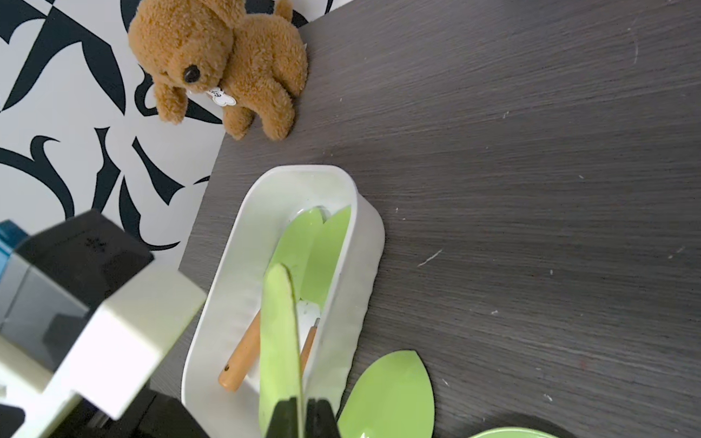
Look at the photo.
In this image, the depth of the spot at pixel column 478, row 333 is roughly twenty-six centimetres.
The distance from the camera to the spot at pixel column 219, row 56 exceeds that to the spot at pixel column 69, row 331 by thirty-four centimetres.
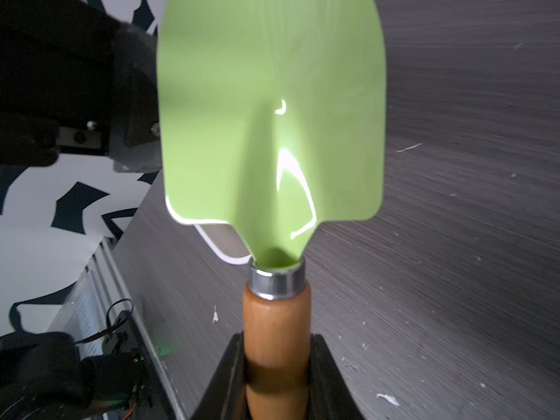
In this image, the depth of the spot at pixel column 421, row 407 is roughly seventeen centimetres.
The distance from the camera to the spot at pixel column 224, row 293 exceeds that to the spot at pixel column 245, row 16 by twenty-four centimetres.
